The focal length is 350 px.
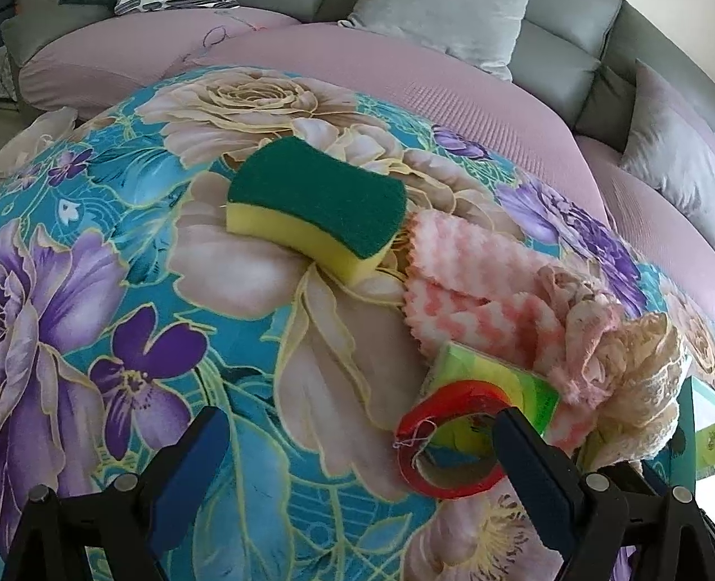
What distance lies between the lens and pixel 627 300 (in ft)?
0.87

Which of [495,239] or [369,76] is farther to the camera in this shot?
[369,76]

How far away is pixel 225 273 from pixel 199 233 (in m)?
0.04

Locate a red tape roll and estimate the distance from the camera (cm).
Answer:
[446, 437], 14.4 cm

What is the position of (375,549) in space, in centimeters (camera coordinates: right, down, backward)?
(0.8, 11.1, -11.9)

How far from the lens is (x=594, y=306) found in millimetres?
141

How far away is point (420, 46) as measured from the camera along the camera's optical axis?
22.94 inches

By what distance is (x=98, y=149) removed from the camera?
0.21 m

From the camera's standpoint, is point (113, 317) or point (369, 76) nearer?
point (113, 317)

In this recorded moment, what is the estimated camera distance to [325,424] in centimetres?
15.1

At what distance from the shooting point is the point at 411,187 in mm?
269

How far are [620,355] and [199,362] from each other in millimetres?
207

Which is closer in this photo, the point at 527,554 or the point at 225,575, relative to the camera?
the point at 225,575

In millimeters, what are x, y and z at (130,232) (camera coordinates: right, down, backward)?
(-141, -39, -181)

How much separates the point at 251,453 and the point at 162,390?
5.1 cm

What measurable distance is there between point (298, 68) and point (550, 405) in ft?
1.57

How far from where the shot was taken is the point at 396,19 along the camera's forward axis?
1.968ft

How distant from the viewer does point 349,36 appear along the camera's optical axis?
54.8 centimetres
